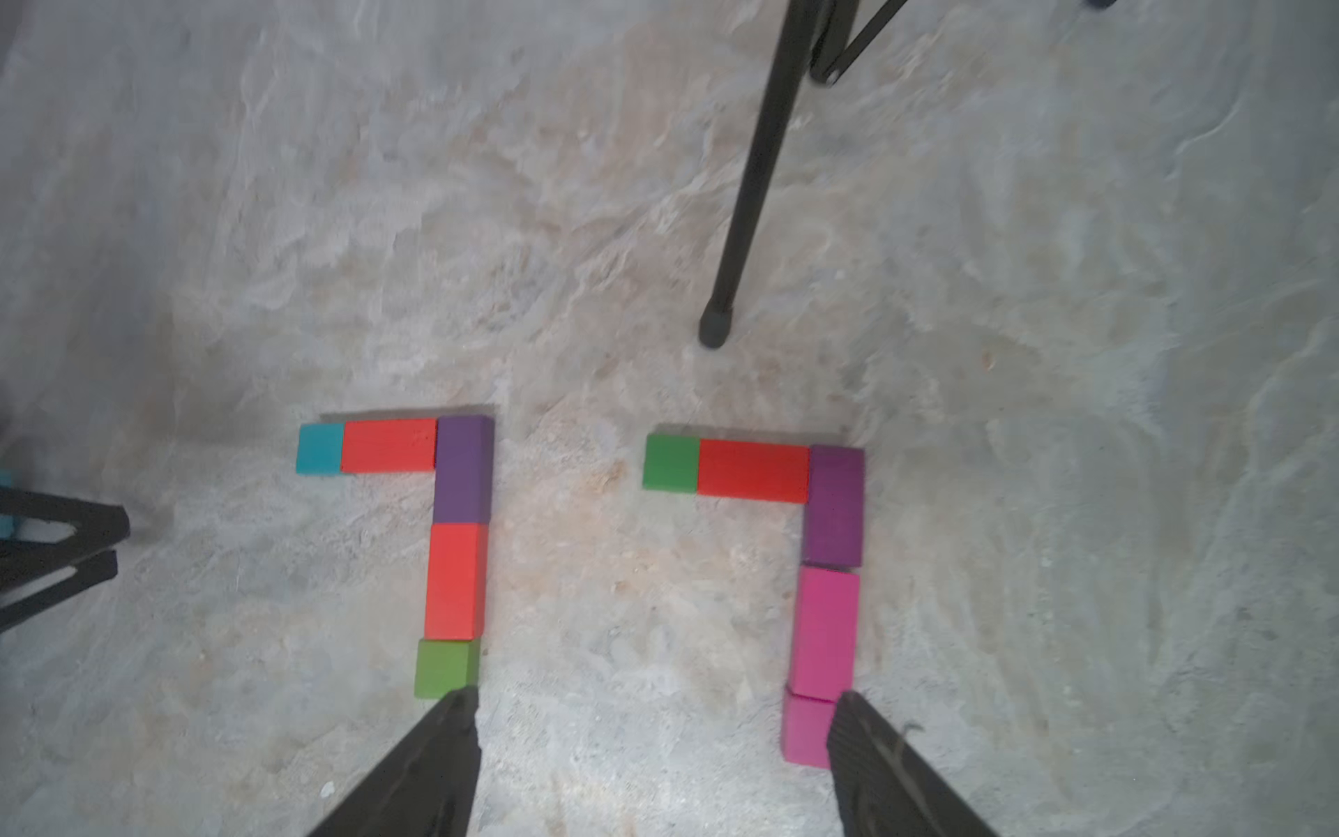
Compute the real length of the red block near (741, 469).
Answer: 5.9 centimeters.
